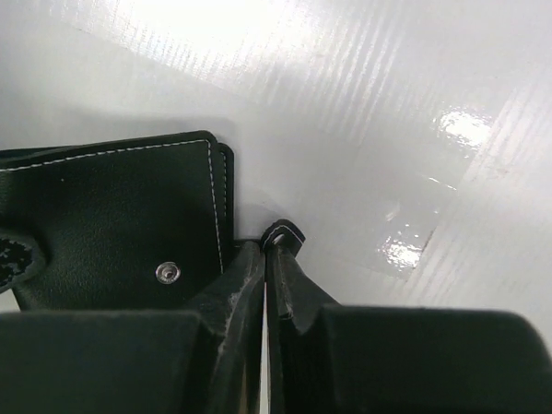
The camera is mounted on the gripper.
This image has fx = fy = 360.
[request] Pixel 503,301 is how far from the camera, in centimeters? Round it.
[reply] 18 centimeters.
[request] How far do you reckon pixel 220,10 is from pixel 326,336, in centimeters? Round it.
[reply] 13 centimeters.
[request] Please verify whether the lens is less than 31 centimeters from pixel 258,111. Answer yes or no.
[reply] Yes.
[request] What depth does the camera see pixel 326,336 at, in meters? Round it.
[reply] 0.03 meters.
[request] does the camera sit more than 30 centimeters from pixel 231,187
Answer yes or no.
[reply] No.
